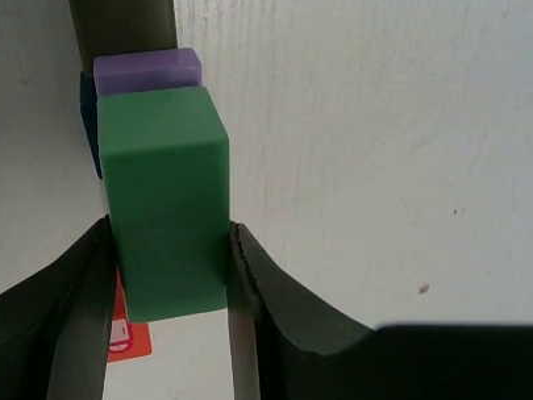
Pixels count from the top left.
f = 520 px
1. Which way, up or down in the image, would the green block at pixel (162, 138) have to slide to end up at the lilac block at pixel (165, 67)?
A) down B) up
B
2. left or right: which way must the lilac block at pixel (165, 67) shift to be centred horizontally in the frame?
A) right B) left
A
